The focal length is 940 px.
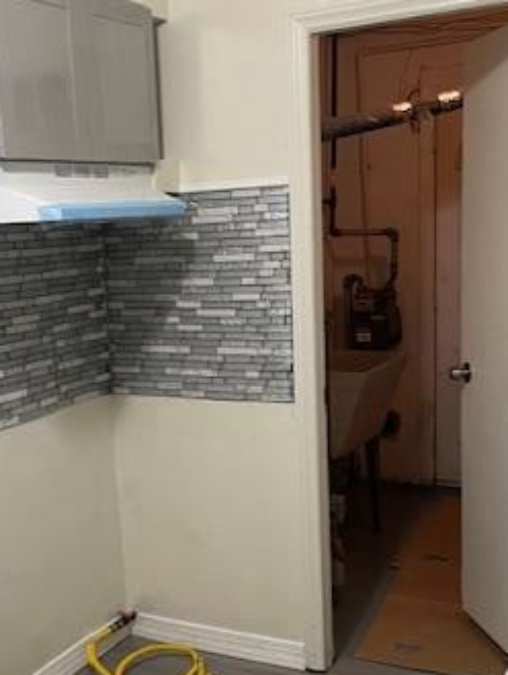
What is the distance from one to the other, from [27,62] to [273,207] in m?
0.87

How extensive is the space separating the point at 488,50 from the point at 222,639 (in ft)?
6.73

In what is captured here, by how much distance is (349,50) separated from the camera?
189 inches

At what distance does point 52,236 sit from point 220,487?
0.96 meters

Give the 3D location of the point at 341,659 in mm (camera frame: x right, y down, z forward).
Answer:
(282, 1047, 3031)

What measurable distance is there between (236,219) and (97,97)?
59 centimetres

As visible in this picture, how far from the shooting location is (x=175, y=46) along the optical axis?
2.91m

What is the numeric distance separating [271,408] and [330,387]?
0.97 m

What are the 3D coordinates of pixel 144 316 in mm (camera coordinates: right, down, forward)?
(-360, -70, 3067)

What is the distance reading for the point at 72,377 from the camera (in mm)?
2940

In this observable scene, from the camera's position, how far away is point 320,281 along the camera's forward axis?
9.44 ft

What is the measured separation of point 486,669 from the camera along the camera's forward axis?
9.62 ft

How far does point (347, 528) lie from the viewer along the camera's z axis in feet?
13.9

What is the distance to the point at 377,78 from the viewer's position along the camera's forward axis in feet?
15.6

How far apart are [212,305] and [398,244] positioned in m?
2.09

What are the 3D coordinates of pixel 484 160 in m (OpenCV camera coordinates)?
(0.71, -0.54, 3.01)

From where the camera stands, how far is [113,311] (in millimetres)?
3108

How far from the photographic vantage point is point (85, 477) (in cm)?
301
